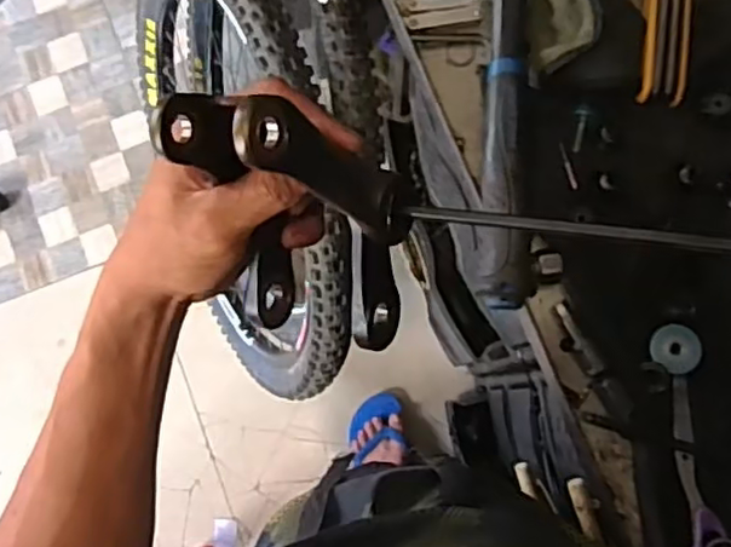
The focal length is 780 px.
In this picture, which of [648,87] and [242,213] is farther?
[648,87]

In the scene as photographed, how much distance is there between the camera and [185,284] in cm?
39.0

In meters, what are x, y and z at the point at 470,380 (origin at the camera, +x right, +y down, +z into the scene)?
(0.191, 0.195, 1.412)

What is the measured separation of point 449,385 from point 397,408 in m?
0.107

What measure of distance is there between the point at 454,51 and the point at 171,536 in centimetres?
109.1

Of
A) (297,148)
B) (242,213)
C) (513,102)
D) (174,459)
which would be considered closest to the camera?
(297,148)

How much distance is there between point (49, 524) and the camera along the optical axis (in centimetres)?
40.2

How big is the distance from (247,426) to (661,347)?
993mm

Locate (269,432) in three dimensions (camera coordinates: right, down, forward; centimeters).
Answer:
(-17.9, 29.6, 144.2)

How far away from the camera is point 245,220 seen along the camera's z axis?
365 millimetres

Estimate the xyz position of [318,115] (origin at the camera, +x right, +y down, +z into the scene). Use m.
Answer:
(-0.022, -0.076, 0.372)

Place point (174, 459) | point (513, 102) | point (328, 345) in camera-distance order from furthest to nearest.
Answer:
point (174, 459) → point (328, 345) → point (513, 102)

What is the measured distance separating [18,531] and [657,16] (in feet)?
1.909

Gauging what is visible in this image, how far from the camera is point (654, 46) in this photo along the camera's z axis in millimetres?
619

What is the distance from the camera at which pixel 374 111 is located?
2.938 ft

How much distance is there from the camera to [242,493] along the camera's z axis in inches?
56.37

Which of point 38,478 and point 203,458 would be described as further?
point 203,458

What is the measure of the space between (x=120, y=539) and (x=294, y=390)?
711 mm

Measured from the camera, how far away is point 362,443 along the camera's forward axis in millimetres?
1402

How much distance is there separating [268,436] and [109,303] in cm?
109.0

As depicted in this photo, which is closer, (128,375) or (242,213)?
(242,213)

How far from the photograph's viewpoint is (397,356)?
1448mm

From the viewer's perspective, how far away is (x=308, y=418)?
4.714 ft
